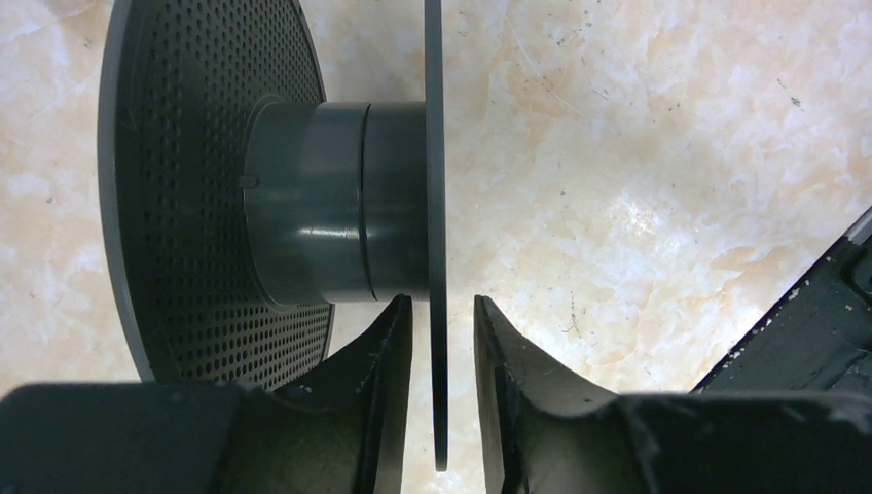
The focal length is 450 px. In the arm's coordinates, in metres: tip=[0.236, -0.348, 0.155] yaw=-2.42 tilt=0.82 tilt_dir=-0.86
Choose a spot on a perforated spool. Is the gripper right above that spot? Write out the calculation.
Perforated spool: at (204, 56)
Going straight down, the gripper lands at: (443, 304)
Offset right in the picture ≈ -0.065 m
Offset up in the picture ≈ 0.073 m
Picture right, in the arm's axes = (cos(yaw), sin(yaw)) = (cos(-2.42), sin(-2.42)) = (-0.751, -0.661)
Picture up, in the arm's axes = (-sin(yaw), cos(yaw)) = (0.661, -0.751)
Move = offset right · picture right + offset up · picture up = -0.065 · (-0.751, -0.661) + 0.073 · (0.661, -0.751) = (0.097, -0.012) m
Target = tip + move = (0.236, -0.348) + (0.097, -0.012) = (0.333, -0.360) m
Distance to move = √(0.097² + (-0.012)²) = 0.098 m
Lined up (within 0.02 m)? 0.098 ≥ 0.02, so no
